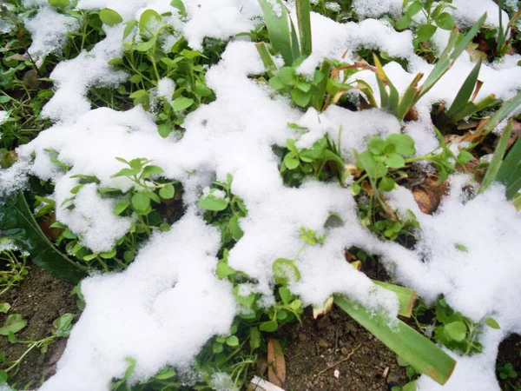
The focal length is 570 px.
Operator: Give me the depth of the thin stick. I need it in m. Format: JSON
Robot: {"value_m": 0.53}
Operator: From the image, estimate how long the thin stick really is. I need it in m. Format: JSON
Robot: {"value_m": 0.05}
